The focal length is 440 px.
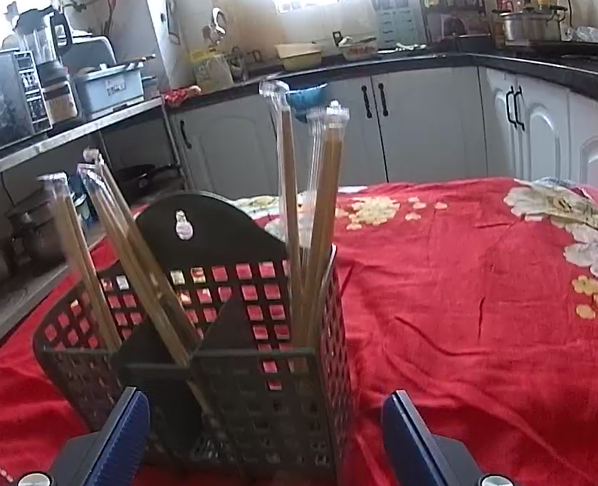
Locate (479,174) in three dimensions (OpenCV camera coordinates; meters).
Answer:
(0.712, -0.279, 1.615)

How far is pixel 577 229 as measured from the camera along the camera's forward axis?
428mm

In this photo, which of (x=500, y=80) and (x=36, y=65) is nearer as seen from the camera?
(x=36, y=65)

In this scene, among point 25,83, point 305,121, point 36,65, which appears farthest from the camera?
point 305,121

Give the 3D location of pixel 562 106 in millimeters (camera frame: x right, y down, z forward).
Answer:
(553, -298, 768)

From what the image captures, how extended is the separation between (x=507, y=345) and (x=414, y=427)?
8.97 inches

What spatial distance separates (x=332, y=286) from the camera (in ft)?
0.73

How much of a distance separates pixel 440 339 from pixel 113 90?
153.5 centimetres

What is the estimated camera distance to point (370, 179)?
1.71m

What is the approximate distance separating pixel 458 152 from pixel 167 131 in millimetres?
1158

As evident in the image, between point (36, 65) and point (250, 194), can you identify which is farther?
point (250, 194)

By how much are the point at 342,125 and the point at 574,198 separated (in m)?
0.43

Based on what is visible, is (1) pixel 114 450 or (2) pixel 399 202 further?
(2) pixel 399 202

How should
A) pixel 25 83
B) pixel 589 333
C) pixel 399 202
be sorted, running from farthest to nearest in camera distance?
pixel 25 83
pixel 399 202
pixel 589 333

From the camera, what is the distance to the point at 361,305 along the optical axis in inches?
15.10

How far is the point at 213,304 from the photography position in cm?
26.8

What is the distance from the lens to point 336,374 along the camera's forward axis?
22.1 centimetres

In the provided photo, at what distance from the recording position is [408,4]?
6.049ft

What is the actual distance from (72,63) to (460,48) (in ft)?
5.23

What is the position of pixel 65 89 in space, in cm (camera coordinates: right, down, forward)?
(-70.7, -49.6, 116.2)

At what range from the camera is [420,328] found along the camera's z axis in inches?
12.96

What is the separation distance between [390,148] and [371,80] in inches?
10.75

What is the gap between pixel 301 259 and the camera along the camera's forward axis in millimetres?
231
